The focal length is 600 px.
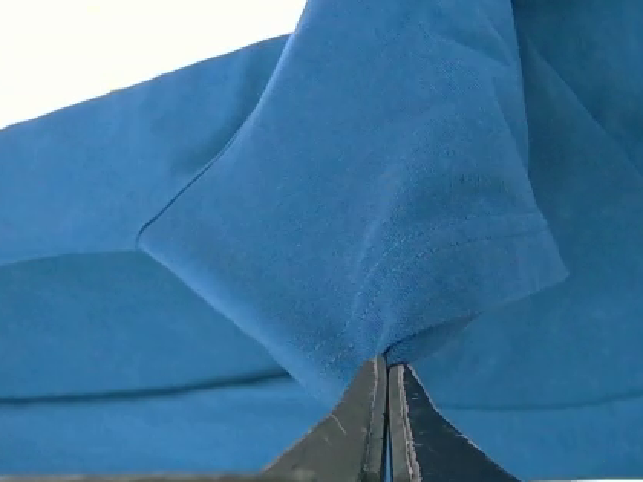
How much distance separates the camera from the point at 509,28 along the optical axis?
20.6cm

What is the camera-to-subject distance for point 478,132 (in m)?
0.18

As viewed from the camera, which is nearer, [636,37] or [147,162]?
[636,37]

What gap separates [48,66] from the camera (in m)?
0.32

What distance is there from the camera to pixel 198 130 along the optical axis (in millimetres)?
289

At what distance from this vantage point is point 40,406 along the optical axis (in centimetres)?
39.7

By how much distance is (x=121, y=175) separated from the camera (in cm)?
30.6

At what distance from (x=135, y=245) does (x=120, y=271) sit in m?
0.04

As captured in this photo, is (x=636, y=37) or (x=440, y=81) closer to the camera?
(x=440, y=81)

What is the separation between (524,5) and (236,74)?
12.6 centimetres

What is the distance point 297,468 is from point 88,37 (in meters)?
0.28

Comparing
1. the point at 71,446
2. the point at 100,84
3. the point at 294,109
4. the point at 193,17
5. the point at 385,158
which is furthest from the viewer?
the point at 71,446

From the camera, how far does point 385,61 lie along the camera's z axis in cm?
20.3

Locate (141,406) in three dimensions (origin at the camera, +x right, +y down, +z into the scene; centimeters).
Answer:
(-10.7, 9.9, 36.5)

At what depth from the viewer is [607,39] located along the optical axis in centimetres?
22.8

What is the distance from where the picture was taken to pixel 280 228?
215 millimetres

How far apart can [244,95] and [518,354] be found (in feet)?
0.57

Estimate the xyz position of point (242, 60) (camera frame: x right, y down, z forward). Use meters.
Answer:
(-0.034, -0.079, 0.280)

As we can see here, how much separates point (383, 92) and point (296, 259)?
0.06 meters

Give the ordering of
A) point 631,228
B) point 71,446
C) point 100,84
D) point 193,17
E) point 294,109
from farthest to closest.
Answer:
1. point 71,446
2. point 100,84
3. point 193,17
4. point 631,228
5. point 294,109

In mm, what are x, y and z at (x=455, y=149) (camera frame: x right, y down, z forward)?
(40, -27, 178)

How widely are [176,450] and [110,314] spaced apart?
9.2 centimetres

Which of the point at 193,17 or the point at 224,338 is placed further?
the point at 224,338
